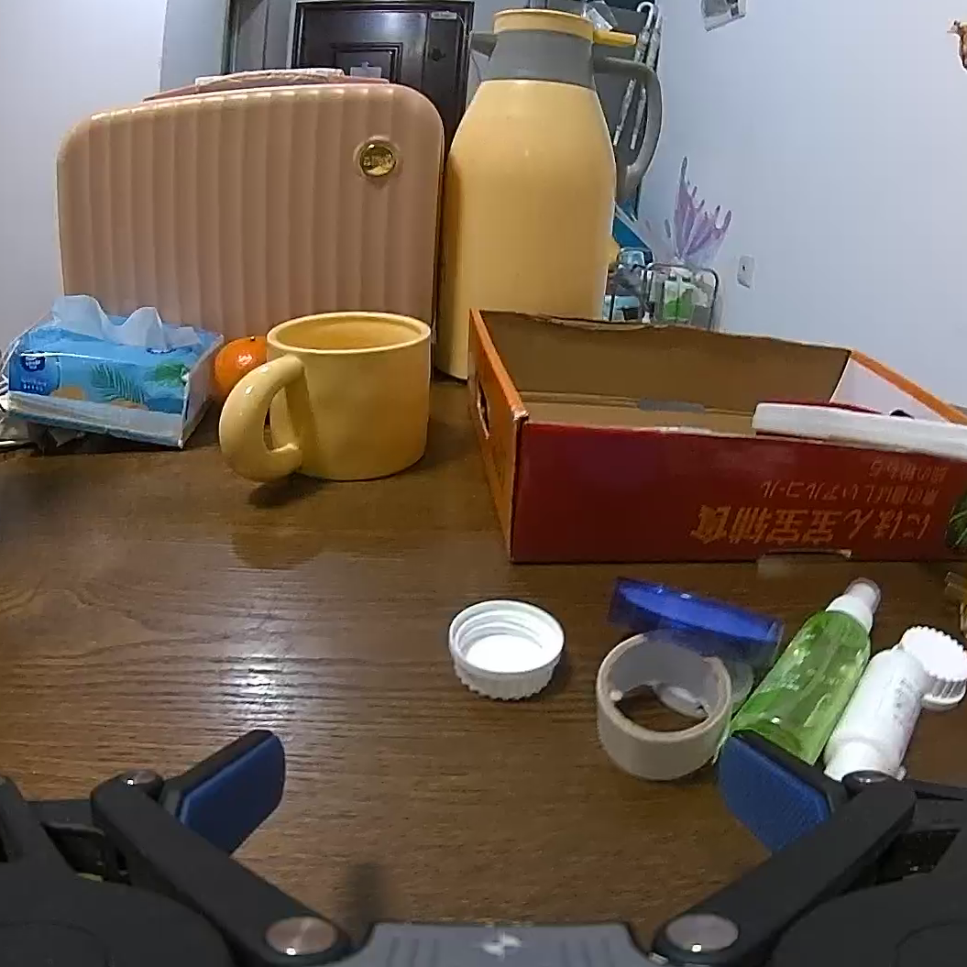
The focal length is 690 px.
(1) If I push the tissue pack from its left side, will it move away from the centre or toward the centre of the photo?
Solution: Toward the centre
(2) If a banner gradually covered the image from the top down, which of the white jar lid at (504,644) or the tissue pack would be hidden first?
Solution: The tissue pack
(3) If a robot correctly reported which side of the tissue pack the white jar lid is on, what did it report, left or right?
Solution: Right
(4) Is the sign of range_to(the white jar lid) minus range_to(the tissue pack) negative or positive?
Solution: Negative
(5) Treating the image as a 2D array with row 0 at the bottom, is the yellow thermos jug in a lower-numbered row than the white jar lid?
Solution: No
